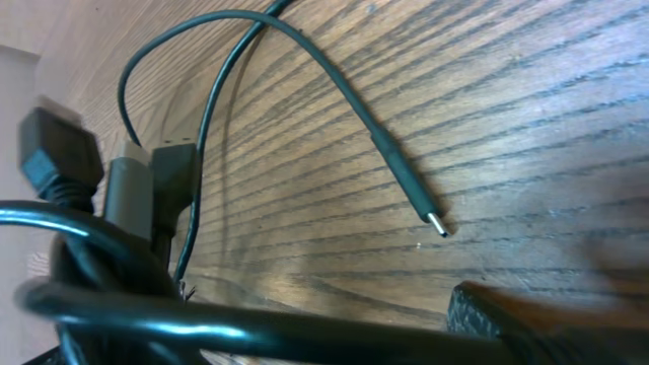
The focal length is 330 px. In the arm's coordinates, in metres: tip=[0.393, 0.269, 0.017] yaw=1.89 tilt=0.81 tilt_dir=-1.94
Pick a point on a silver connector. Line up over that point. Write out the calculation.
Silver connector: pixel (433, 218)
Spot straight below the gripper: (374, 281)
Offset right in the picture: about 0.022 m
Offset up in the picture: about 0.023 m
Picture right, in the arm's axes = (cos(yaw), sin(yaw)) = (cos(1.89), sin(1.89)) = (-0.314, 0.949)
Picture up, in the arm's axes = (-sin(yaw), cos(yaw)) = (-0.949, -0.314)
Move = offset right * picture right + offset up * picture up = 0.022 * (-0.314, 0.949) + 0.023 * (-0.949, -0.314) = (-0.029, 0.014) m
Goal = tip + move = (0.393, 0.269) + (-0.029, 0.014) = (0.364, 0.283) m
Length of the move = sqrt((-0.029)^2 + 0.014^2) = 0.032 m
Lined up to begin with (within 0.02 m)? 0.032 >= 0.02, so no
